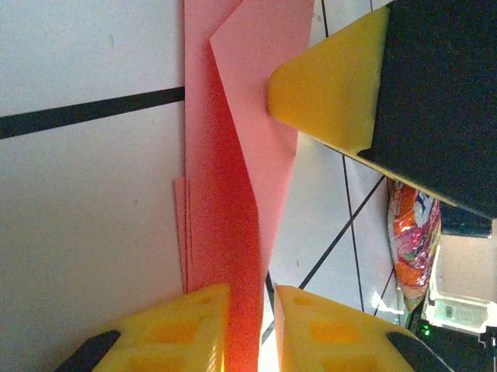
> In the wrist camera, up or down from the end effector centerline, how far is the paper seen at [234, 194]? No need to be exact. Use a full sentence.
Relative to where the jaws point in the wrist view, the paper seen at [234, 194] is 2cm up.
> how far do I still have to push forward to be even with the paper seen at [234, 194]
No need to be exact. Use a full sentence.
Along where the gripper points, the separation between its tips and the paper seen at [234, 194] is 3cm.
